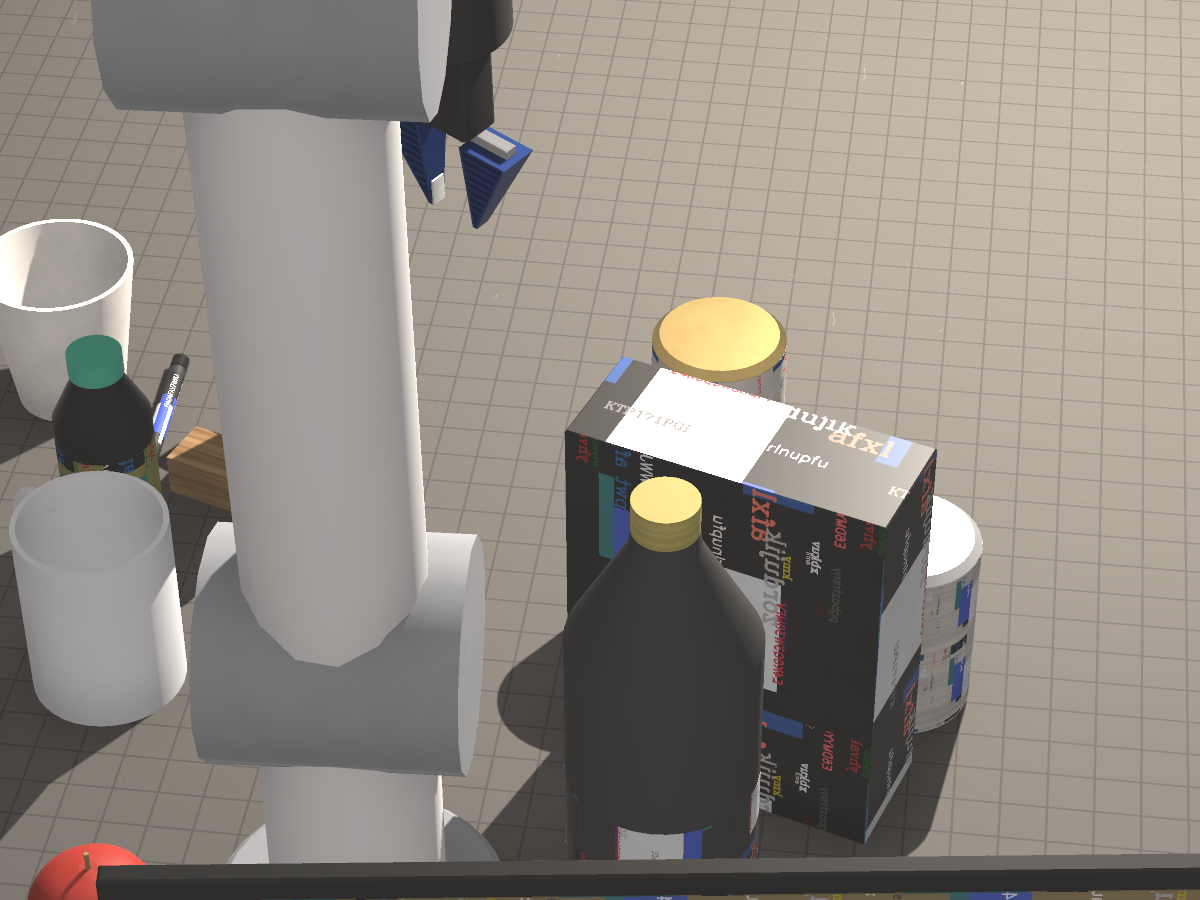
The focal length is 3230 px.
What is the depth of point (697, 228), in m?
2.028
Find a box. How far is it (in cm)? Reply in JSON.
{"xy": [796, 557], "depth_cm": 152.3}
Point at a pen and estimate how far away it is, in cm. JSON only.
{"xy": [169, 398], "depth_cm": 188.3}
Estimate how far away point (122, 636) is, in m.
1.653
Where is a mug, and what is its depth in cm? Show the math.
Pixel: (102, 616)
Edges: (81, 472), (120, 724)
Span in pixels = √((120 - 81)² + (724 - 472)²) = 255 px
True span ≈ 13.3 cm
Distance from the camera = focal length · true span / span in pixels = 3230 · 13.3 / 255 = 168.5 cm
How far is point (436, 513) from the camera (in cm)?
181.9
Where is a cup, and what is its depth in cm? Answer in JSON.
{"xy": [56, 281], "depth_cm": 189.9}
